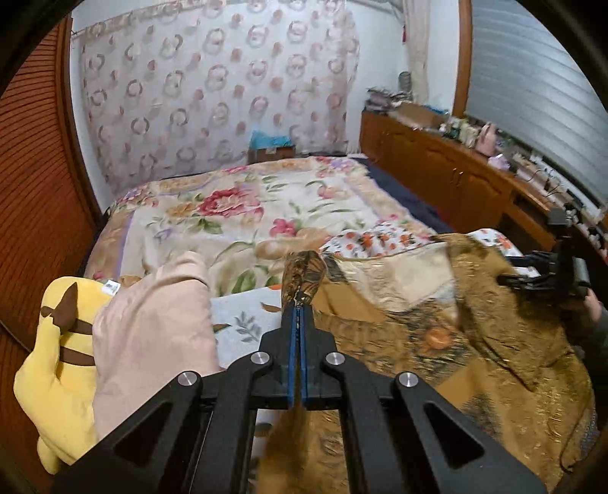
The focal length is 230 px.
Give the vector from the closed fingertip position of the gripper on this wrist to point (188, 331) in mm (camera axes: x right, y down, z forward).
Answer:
(-90, 27, 40)

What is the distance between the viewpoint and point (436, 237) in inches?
12.28

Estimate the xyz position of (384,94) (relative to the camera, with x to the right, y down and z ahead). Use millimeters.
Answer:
(686, -1283, 1459)

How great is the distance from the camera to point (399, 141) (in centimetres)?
149.5

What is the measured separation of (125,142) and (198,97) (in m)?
0.648

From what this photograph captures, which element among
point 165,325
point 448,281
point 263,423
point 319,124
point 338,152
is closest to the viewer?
point 263,423

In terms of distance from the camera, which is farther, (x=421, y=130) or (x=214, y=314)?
(x=421, y=130)

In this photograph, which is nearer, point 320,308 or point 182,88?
point 320,308

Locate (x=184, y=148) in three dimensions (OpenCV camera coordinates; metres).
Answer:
(-0.845, -0.802, 1.482)

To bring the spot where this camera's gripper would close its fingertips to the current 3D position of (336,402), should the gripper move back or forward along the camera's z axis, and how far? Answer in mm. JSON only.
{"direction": "back", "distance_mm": 67}

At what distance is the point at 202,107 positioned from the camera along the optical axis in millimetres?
1343

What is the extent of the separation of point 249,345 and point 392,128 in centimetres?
185.7

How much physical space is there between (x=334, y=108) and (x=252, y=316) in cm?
193.7

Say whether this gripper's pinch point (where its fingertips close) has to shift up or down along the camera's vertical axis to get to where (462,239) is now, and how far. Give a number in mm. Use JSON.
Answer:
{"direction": "up", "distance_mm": 61}

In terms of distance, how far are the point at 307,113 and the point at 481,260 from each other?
1.772 meters

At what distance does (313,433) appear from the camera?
0.452ft

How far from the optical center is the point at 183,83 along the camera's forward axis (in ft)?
3.819

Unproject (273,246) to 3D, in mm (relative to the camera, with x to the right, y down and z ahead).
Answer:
(-67, -27, 652)

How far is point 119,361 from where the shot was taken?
15.2 cm

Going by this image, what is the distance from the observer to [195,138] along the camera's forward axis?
1.471m

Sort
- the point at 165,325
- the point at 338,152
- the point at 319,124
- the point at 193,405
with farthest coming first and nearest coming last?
the point at 338,152 → the point at 319,124 → the point at 165,325 → the point at 193,405

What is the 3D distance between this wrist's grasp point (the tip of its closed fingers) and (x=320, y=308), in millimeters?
97

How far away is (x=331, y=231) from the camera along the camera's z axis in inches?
28.33

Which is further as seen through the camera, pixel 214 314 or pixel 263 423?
pixel 214 314

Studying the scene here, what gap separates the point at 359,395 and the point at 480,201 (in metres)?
1.437

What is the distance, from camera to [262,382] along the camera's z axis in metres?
0.069
